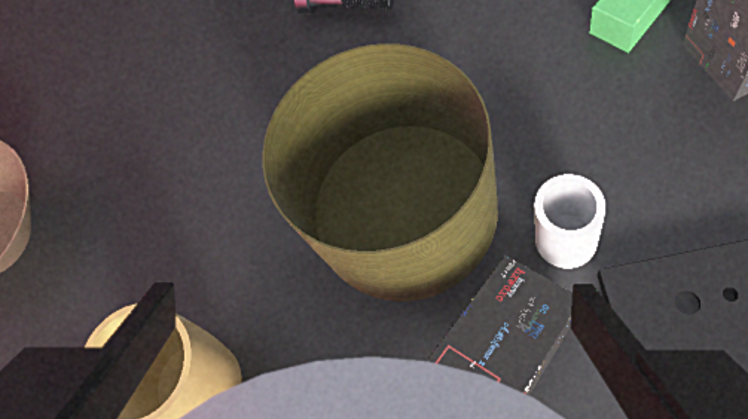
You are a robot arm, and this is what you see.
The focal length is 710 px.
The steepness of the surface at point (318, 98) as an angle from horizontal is 90 degrees.
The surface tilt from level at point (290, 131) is 89 degrees.
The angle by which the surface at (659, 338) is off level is 0 degrees.
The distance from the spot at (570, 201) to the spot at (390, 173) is 10.9 cm.
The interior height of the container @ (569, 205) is 4.7 cm.
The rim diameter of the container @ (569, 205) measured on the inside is 2.6 cm.
